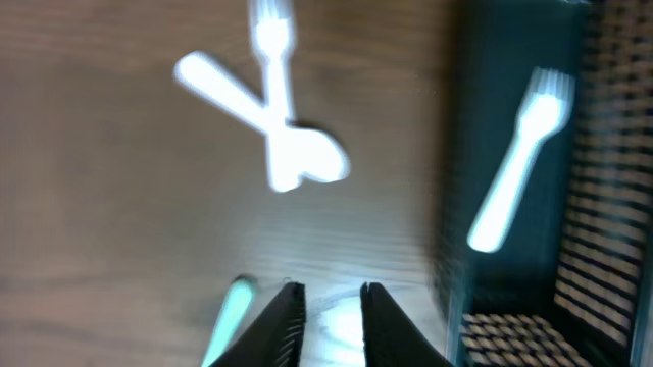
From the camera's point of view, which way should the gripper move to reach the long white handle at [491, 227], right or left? right
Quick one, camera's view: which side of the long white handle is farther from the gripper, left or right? right
